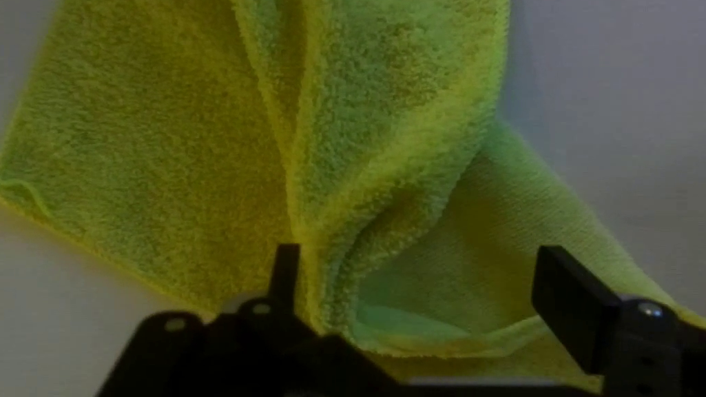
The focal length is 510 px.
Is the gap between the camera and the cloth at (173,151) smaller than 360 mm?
Yes.
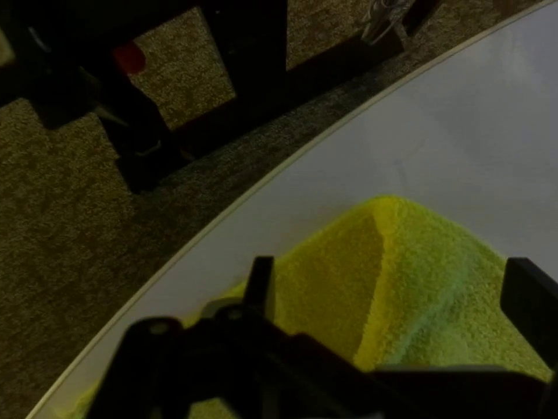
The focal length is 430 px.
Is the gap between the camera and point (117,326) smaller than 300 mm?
Yes.
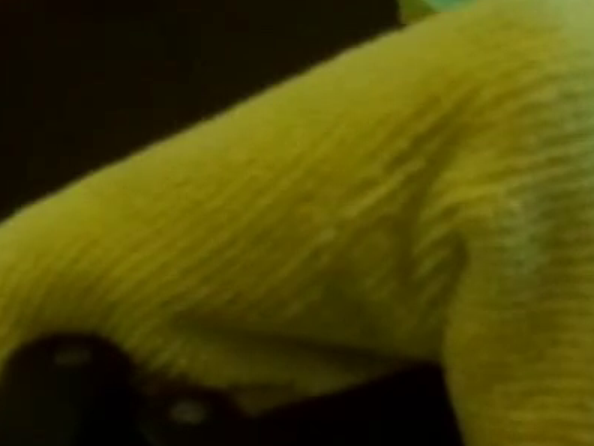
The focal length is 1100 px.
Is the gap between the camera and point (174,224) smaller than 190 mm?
Yes.
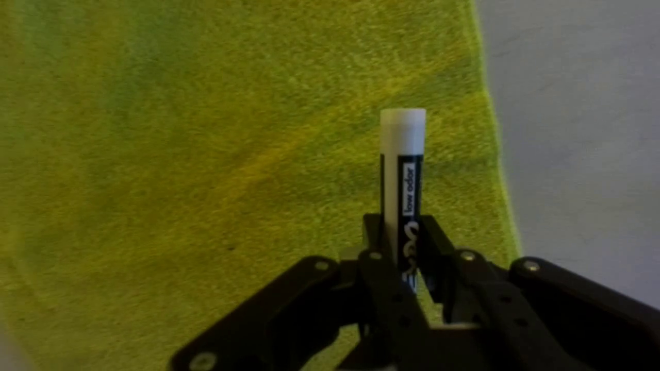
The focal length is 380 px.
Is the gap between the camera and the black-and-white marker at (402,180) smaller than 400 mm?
Yes.
